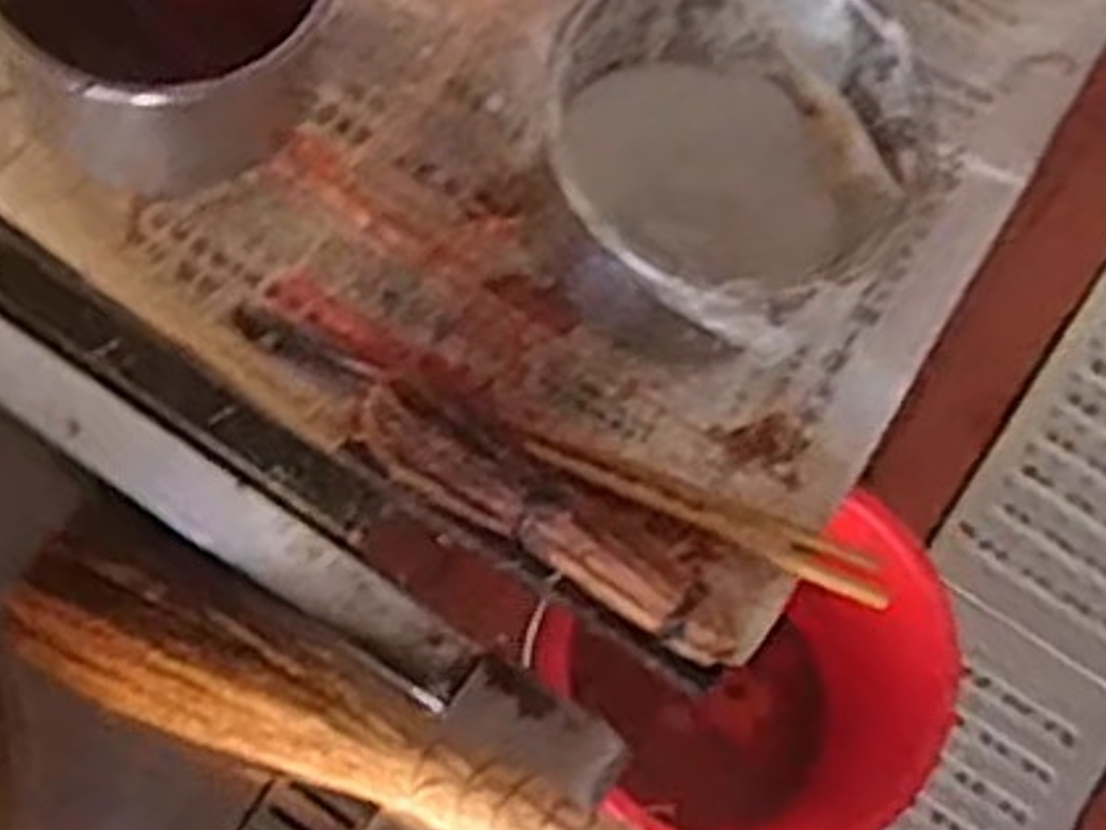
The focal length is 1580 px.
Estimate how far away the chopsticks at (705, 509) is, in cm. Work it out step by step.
Edges: (522, 438), (887, 589)
Physical span ≈ 16.6 cm
Span in the image = √((887 - 522)² + (589 - 438)²) = 395 px
Depth = focal length · physical span / span in the image = 1580 · 16.6 / 395 = 66.4 cm
